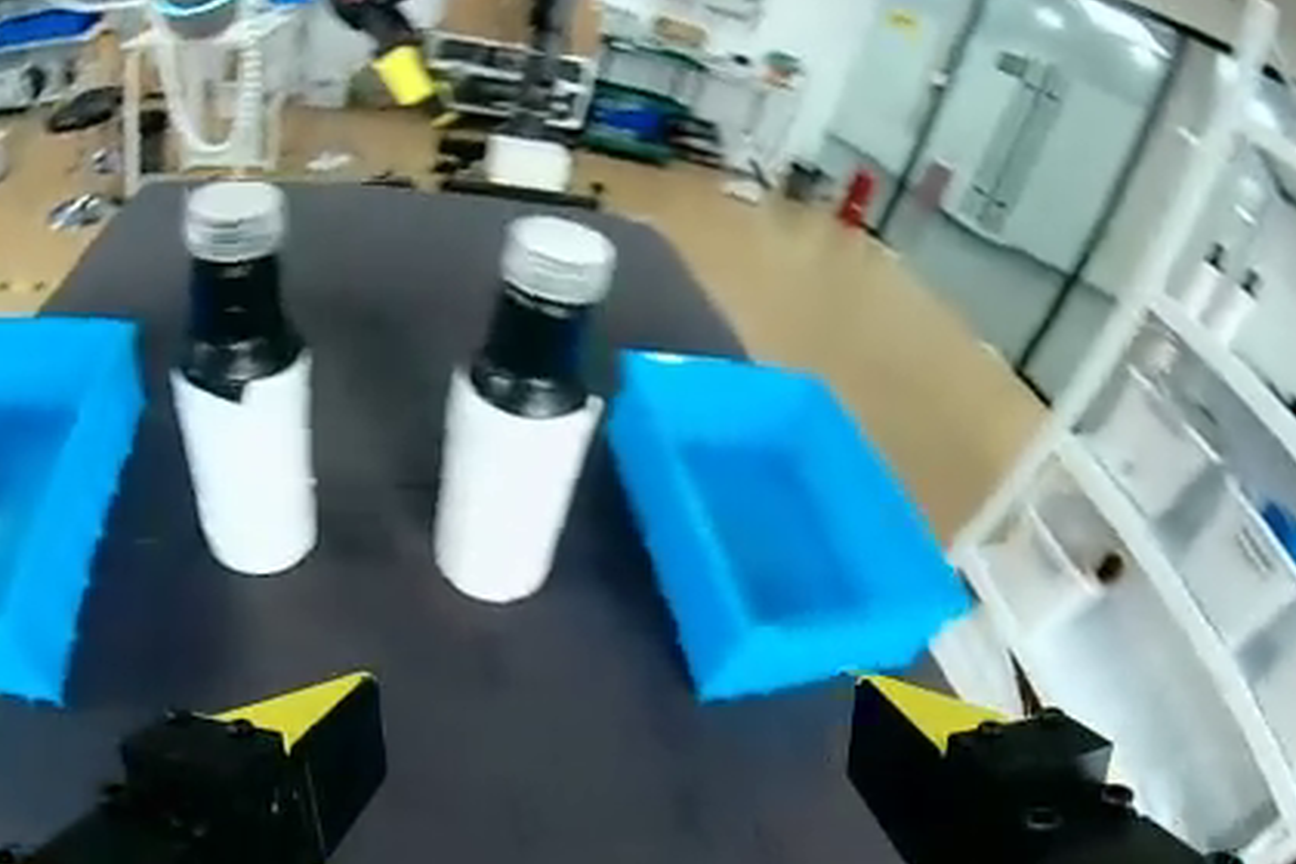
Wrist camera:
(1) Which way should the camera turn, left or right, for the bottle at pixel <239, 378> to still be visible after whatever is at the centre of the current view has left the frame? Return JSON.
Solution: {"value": "left"}
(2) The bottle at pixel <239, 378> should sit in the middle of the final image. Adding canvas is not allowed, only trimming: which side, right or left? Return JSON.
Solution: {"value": "right"}
